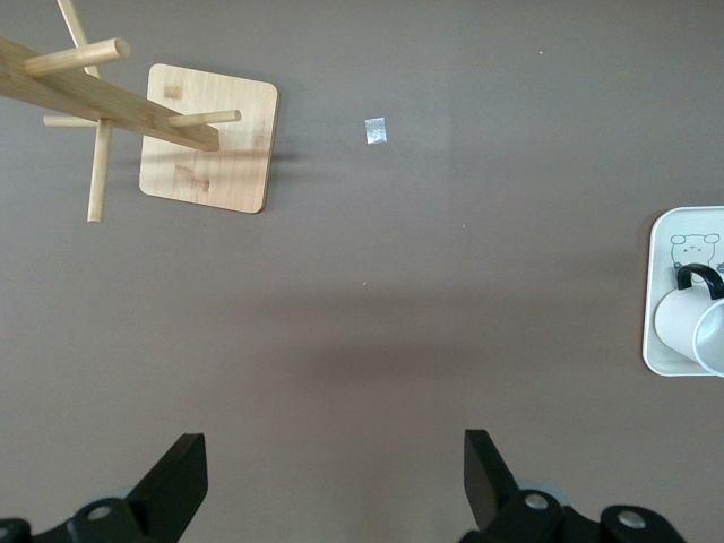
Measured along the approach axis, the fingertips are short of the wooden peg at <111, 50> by 0.073 m.
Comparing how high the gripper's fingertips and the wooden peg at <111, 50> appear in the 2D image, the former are lower.
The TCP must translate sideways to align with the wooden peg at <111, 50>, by 0.120 m left.
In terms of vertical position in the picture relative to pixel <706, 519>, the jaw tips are further up.
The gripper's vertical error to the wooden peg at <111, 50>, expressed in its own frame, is 0.172 m up.
